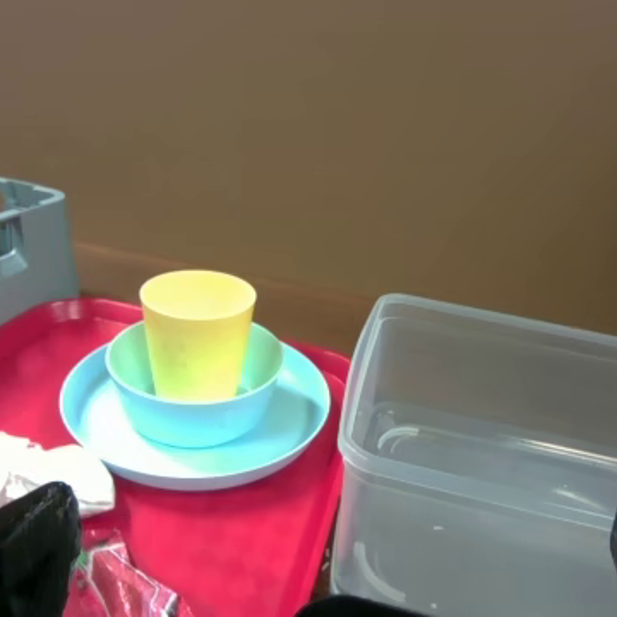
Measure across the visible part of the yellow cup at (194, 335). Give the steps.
True size ≈ 6.3 cm
Endpoints: (146, 335), (247, 335)
Size in pixels = 247 − 146 = 101 px
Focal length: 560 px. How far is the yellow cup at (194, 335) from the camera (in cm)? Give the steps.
Depth = focal length × true size ÷ size in pixels = 560 × 6.3 ÷ 101 = 34.9 cm
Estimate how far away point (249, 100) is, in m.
0.570
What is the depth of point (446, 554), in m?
0.255
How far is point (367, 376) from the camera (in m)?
0.297
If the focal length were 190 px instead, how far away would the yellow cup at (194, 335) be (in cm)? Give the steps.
Depth = focal length × true size ÷ size in pixels = 190 × 6.3 ÷ 101 = 11.9 cm
